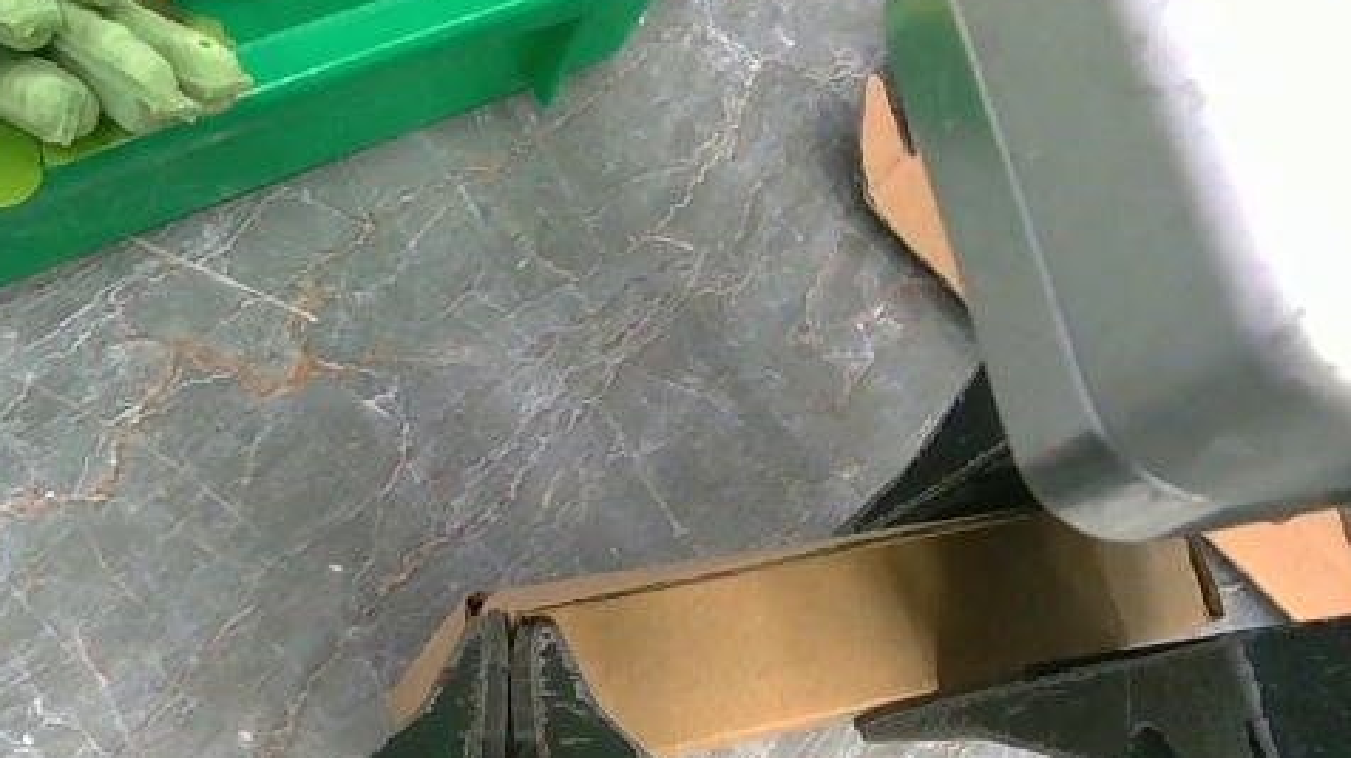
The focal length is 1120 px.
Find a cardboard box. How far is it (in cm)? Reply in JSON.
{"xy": [722, 651], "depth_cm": 16.4}
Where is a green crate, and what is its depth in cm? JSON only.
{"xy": [495, 21], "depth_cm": 21.3}
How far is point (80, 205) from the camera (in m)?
0.21
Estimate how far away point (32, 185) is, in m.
0.17
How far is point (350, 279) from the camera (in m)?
0.26
